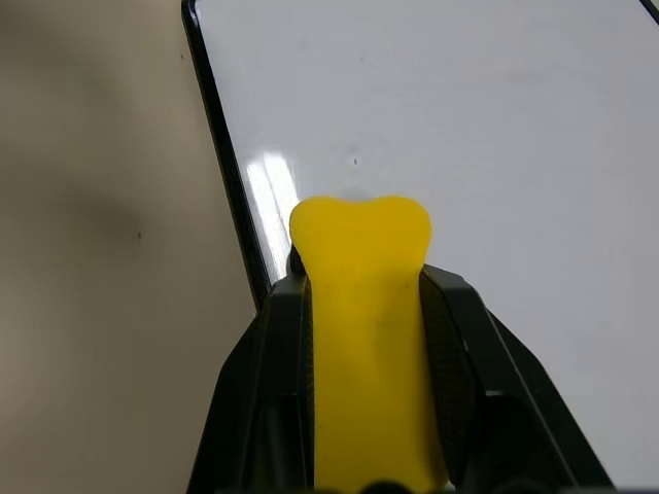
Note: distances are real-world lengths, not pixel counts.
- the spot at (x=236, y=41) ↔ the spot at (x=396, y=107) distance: 6 cm
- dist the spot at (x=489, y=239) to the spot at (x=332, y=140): 6 cm
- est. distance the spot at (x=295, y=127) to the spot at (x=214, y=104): 3 cm
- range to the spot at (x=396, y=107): 14 cm
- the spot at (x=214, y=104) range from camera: 13 cm
